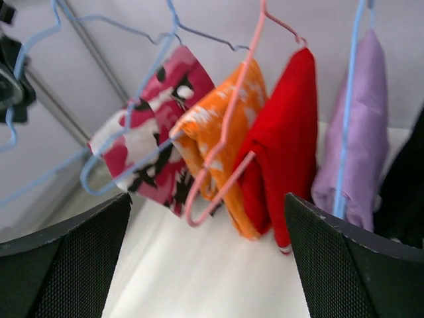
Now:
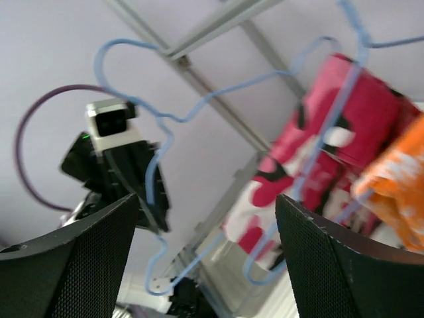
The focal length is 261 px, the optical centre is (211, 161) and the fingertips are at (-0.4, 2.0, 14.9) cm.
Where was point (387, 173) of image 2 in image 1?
[192, 117]
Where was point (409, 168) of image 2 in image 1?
[203, 116]
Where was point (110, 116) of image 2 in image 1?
out of view
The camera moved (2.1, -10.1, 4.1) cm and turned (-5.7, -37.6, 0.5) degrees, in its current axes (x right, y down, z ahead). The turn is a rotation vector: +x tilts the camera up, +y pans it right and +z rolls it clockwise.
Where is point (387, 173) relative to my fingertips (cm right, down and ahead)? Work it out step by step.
Match in image 1: (192, 117)
Lens distortion: small
Corrected for the turn = (192, 117) rotated by (5.7, 37.6, -0.5) degrees = (385, 76)
Shift in y = 76 - 173 = -97 px
Pixels from centre = 76 - 161 = -85 px
Depth = (focal length × move down - pixels from centre × move ahead) / shift = (261 × (-10.1) - (-85) × 4.1) / (-97) = (-2636.1 - (-348.5)) / (-97) = -2287.6 / (-97) = 23.6 cm
Right of the camera ≈ 16.2 cm
Down from the camera ≈ 1.1 cm
Offset = (right, down, depth) - fingertips = (16.2, 1.1, 23.6) - (-0.4, 2.0, 14.9) = (16.6, -0.9, 8.7) cm
Is that point where the fingertips would close? no
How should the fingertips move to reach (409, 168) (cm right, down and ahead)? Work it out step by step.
Match in image 1: (203, 116)
Lens distortion: small
Corrected for the turn = (203, 116) rotated by (5.7, 37.6, -0.5) degrees = (402, 73)
Shift in y = 73 - 168 = -95 px
Pixels from centre = 73 - 161 = -88 px
Depth = (focal length × move down - pixels from centre × move ahead) / shift = (261 × (-10.1) - (-88) × 4.1) / (-95) = (-2636.1 - (-360.8)) / (-95) = -2275.3 / (-95) = 24.0 cm
Right of the camera ≈ 18.4 cm
Down from the camera ≈ 0.7 cm
Offset = (right, down, depth) - fingertips = (18.4, 0.7, 24.0) - (-0.4, 2.0, 14.9) = (18.8, -1.3, 9.1) cm
Is that point where the fingertips would close? no
